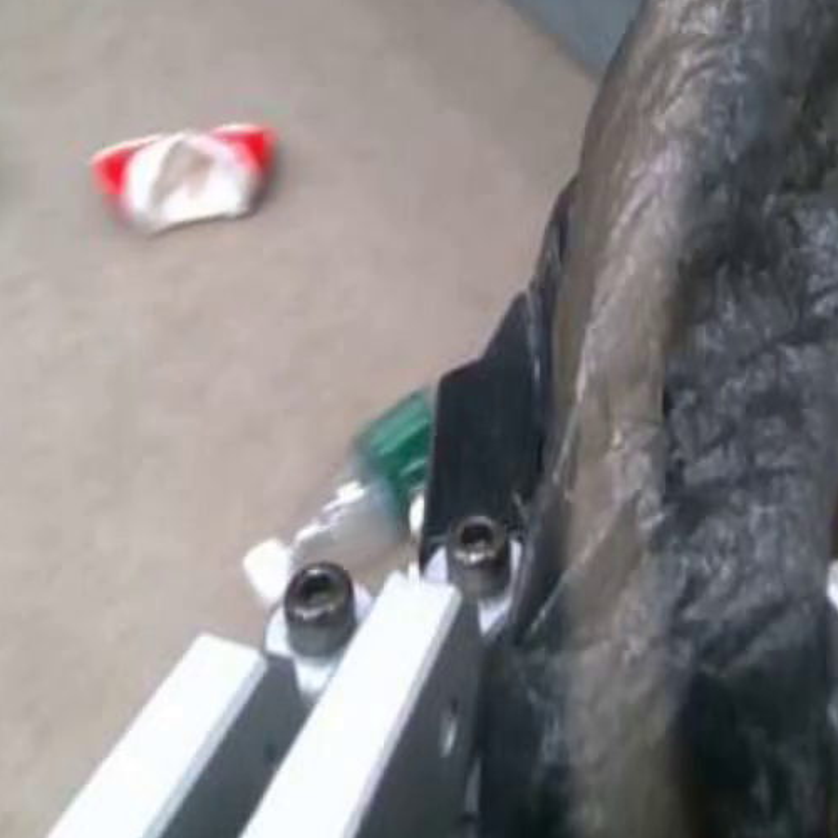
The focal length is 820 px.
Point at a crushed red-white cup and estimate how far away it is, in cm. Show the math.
Position in the image: (171, 178)
Endpoints: (105, 193), (273, 161)
Size in the image = sqrt((273 - 105)**2 + (193 - 161)**2) = 171 px
Actual size ~ 13.8 cm
Distance from the camera = focal length * actual size / size in the image = 820 * 13.8 / 171 = 66.2 cm
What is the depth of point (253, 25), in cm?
87.4
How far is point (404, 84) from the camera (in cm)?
82.7
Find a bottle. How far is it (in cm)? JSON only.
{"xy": [356, 527], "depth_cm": 53.5}
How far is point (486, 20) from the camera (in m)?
0.899
